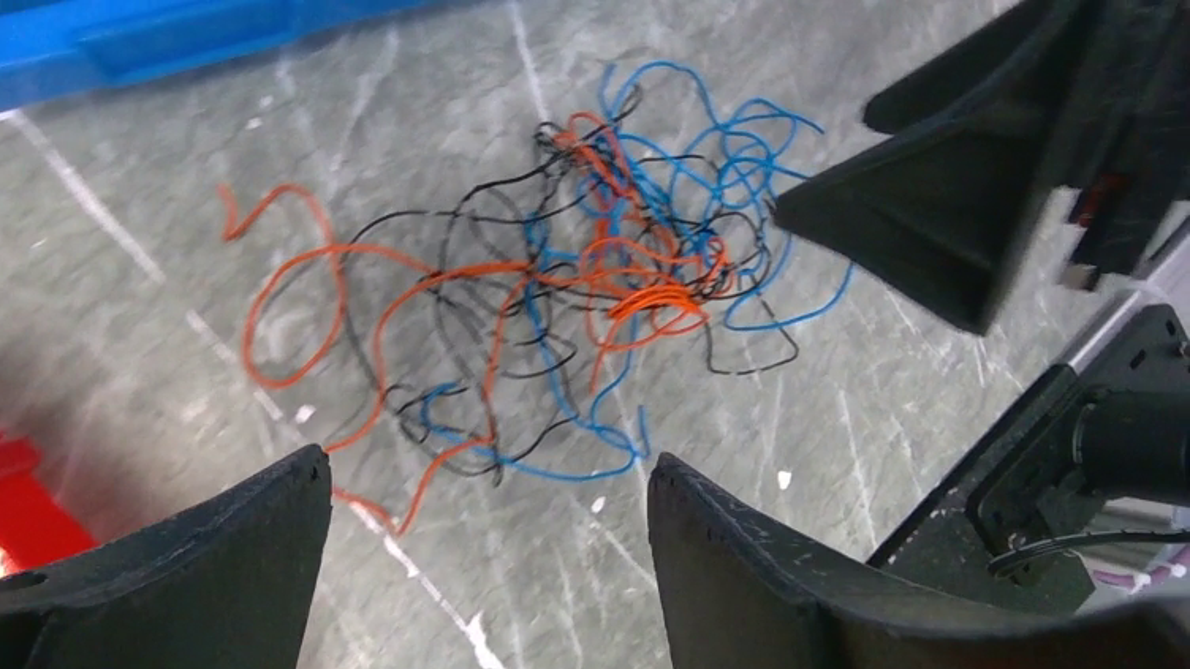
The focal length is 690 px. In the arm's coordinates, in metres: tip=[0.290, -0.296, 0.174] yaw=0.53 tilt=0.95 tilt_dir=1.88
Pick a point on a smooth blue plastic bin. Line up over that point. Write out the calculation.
Smooth blue plastic bin: pixel (18, 51)
Going straight down, the gripper lands at: (396, 433)
Offset right in the image ≈ -0.128 m
Offset up in the image ≈ 0.120 m
Image right, in the arm's axes = (cos(yaw), sin(yaw)) = (cos(0.53), sin(0.53)) = (0.863, 0.506)
Image up, in the arm's axes = (-sin(yaw), cos(yaw)) = (-0.506, 0.863)
Move = offset right × image right + offset up × image up = -0.128 × (0.863, 0.506) + 0.120 × (-0.506, 0.863) = (-0.171, 0.039) m
Goal = tip + move = (0.290, -0.296) + (-0.171, 0.039) = (0.119, -0.257) m
Distance to move = √((-0.171)² + 0.039²) = 0.175 m
Already lined up (within 0.02 m)? 0.175 ≥ 0.02, so no
